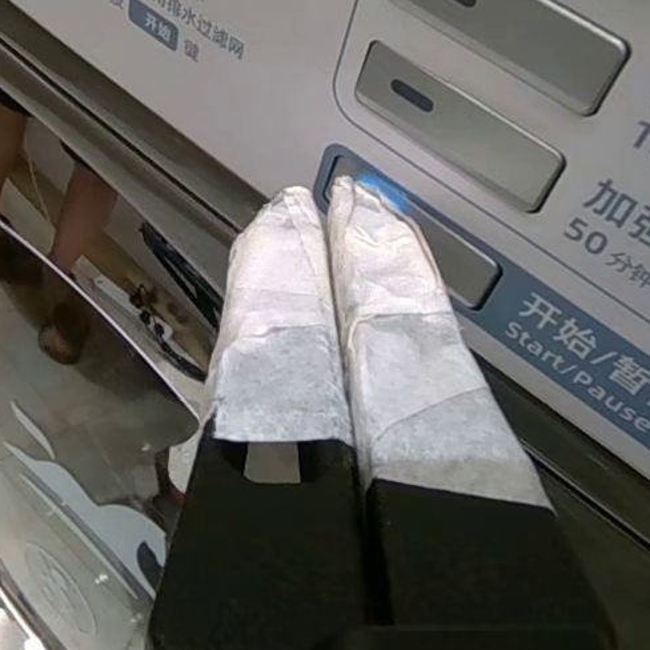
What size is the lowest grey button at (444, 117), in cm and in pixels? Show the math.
Actual span ~ 2.9 cm
Edge pixels: (364, 65), (549, 187)
Span in the image = sqrt((549 - 364)**2 + (187 - 65)**2) = 222 px
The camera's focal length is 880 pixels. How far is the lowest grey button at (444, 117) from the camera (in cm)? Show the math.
Distance = focal length * actual span / span in the image = 880 * 2.9 / 222 = 11.5 cm
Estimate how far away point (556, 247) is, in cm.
11.3
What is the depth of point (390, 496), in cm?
7.8
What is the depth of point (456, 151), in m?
0.115
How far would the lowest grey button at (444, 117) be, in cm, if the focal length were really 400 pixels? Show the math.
Distance = focal length * actual span / span in the image = 400 * 2.9 / 222 = 5.2 cm
